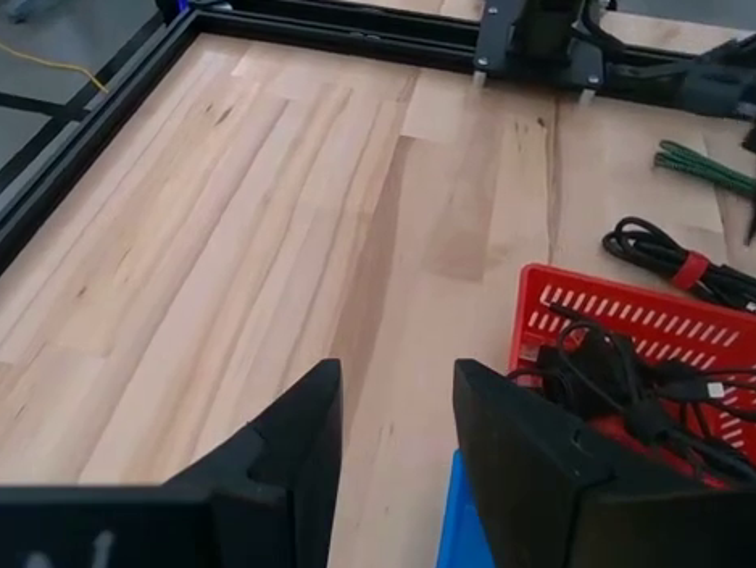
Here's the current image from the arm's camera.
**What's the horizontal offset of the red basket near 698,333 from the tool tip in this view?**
Right by 0.197 metres.

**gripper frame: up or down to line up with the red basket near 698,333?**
Down.

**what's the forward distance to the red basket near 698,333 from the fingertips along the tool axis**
Roughly 0.190 metres.

